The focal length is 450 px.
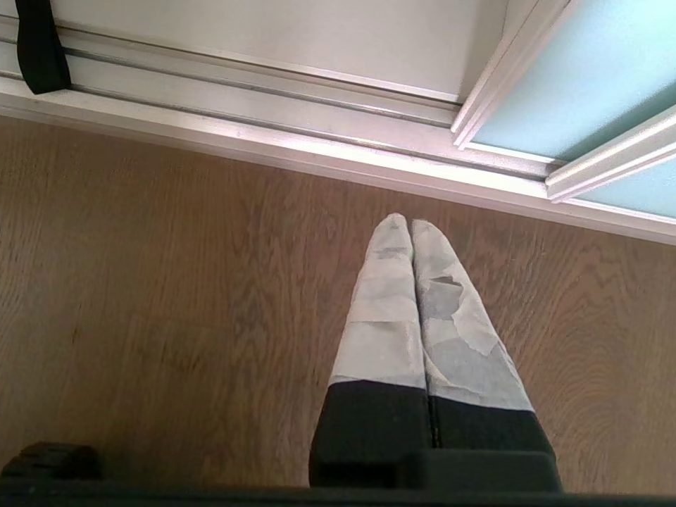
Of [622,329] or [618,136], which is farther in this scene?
[622,329]

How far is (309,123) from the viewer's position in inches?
21.66

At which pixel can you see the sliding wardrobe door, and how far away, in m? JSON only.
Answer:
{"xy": [616, 78], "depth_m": 0.313}

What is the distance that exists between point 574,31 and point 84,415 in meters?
0.690

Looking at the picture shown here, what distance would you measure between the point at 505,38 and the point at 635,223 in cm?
35.5

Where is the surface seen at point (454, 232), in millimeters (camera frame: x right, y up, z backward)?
(161, 29, -611)

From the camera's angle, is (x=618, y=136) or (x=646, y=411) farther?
(x=646, y=411)

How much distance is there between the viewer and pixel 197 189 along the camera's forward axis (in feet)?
2.052

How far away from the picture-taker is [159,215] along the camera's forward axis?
2.053 feet

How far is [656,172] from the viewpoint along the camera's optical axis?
38.1cm

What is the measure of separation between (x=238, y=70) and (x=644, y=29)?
43.6 centimetres

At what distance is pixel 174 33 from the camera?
1.830ft

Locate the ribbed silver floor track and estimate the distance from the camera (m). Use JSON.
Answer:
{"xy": [265, 120], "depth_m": 0.553}

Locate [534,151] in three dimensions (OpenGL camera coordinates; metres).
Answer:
(0.226, 0.117, -0.504)

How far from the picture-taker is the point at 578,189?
1.549ft

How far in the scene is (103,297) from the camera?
62.3 centimetres

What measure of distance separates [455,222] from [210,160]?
1.133 ft

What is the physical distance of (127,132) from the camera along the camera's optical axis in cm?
60.8

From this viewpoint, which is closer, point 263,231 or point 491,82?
point 491,82
